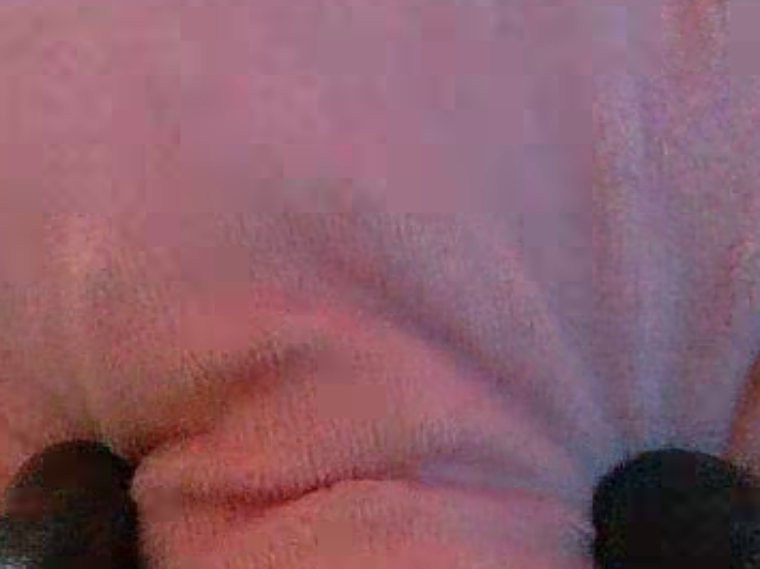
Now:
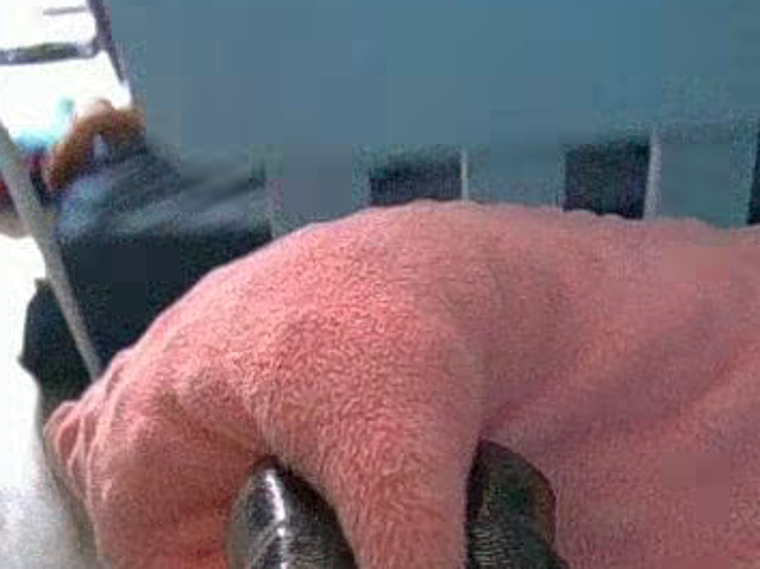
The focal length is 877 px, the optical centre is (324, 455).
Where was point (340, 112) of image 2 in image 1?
out of view
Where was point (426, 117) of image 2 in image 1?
out of view
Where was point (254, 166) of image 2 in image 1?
out of view
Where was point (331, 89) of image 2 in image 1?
out of view
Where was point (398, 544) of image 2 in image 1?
moved
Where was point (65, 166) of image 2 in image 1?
out of view
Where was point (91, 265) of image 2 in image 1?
out of view
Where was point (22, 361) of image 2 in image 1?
out of view
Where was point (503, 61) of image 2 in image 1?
out of view
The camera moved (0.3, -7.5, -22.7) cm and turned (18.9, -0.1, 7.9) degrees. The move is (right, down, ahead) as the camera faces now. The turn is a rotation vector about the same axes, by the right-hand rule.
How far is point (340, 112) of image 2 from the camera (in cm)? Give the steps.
Same point in image 1: out of view, so can't triangulate
Depth by eye ≈ 36.4 cm
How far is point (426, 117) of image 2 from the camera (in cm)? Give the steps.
Same point in image 1: out of view, so can't triangulate
Depth by eye ≈ 36.8 cm
